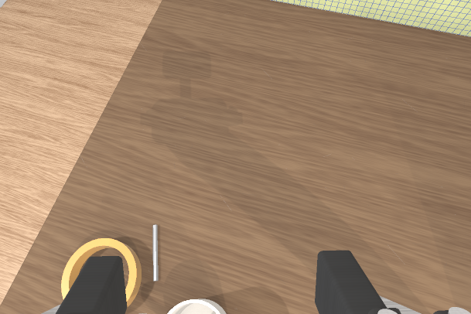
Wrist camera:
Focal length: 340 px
What lateral offset do the fingertips have to make up to be aligned with the driver bit at (x=155, y=252) (centimetres)? Left 8.4 centimetres
What lateral offset do the fingertips have to make up to be aligned with the roll of tape at (x=94, y=247) (centimetres)? Left 16.2 centimetres
What lateral offset do the fingertips have to make up to be aligned with the spot at pixel (x=407, y=234) (centimetres)? Right 25.2 centimetres
What lateral offset do the fingertips have to make up to be aligned with the spot at pixel (x=284, y=189) (centimetres)? Right 9.5 centimetres
What lateral offset do the fingertips have to make up to be aligned with the spot at pixel (x=368, y=275) (centimetres)? Right 19.1 centimetres
After a 20 centimetres push forward along its pointing axis, is the end effector still shy of the spot at pixel (x=284, y=189)? (yes/no) Yes
Along the gripper's pointing direction, how far is the fingertip plane from the driver bit at (x=155, y=252) (centimetres)? 31.4 centimetres
How far past the fingertips, in the pointing direction, is the roll of tape at (x=94, y=247) (centimetres)? 31.1 centimetres
